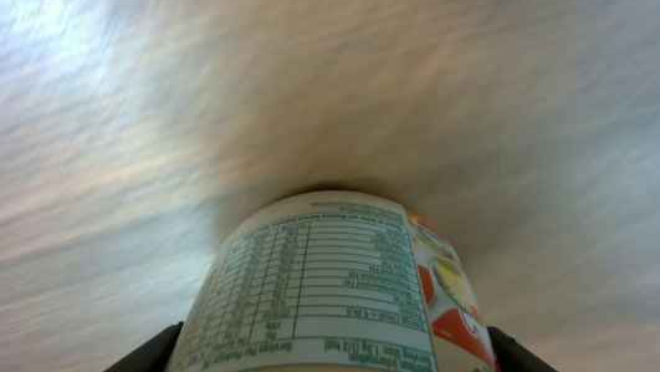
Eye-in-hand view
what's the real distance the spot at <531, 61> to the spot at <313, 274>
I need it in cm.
Roughly 6.4 centimetres.
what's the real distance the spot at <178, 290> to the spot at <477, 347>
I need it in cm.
Roughly 8.4 centimetres.
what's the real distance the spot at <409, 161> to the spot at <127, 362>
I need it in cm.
Roughly 7.1 centimetres.
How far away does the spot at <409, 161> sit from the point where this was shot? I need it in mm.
Roughly 96 millimetres.
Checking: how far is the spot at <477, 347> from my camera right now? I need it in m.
Roughly 0.069 metres.
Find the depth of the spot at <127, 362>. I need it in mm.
Roughly 71 millimetres.
